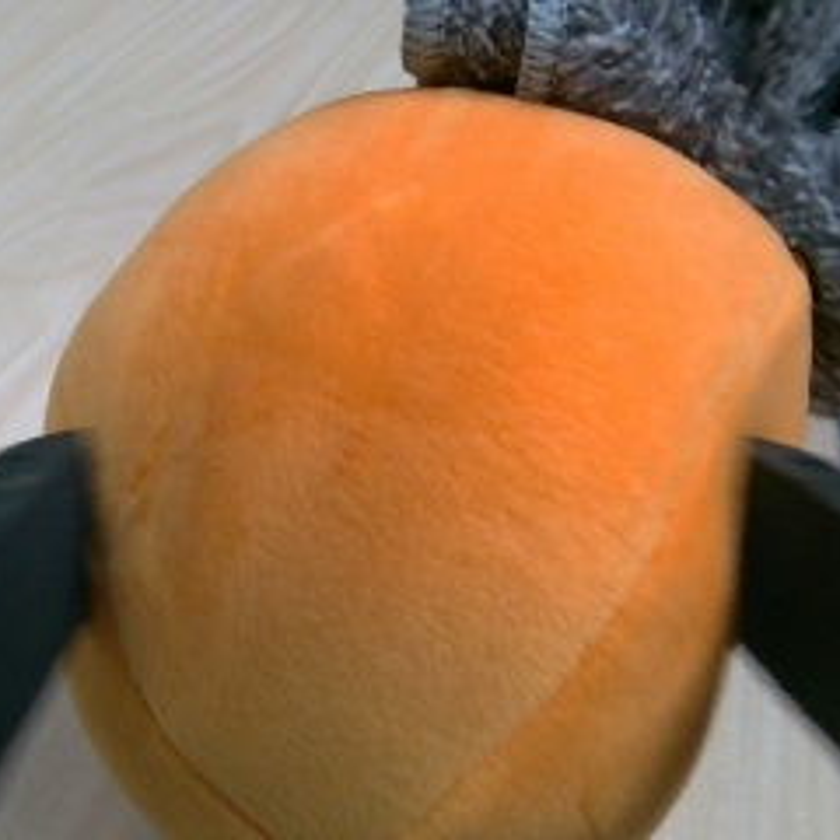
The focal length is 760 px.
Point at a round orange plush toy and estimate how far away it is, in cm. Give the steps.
Location: (435, 358)
Edge pixels: (96, 465), (743, 465)
Span in the image = 743 - 96 = 647 px
Actual span: about 6.8 cm
Depth = focal length * actual span / span in the image = 760 * 6.8 / 647 = 8.0 cm
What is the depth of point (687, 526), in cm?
7.2
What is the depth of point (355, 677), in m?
0.068
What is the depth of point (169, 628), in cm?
7.6
